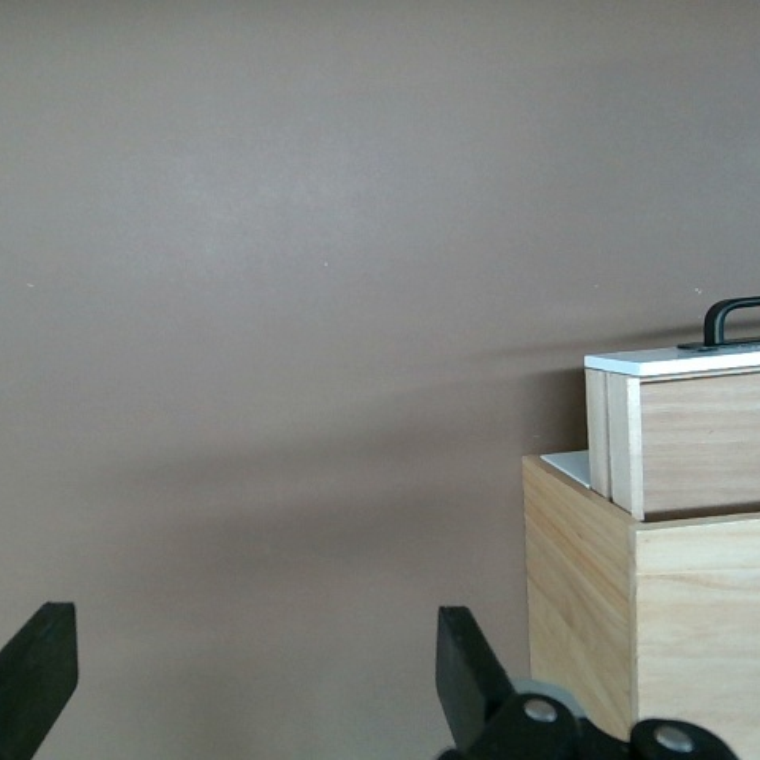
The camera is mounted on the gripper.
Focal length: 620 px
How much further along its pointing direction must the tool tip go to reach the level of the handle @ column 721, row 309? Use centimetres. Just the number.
27.6
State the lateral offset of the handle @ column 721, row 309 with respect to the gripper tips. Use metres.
right by 0.309
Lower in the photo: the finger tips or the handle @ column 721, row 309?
the finger tips
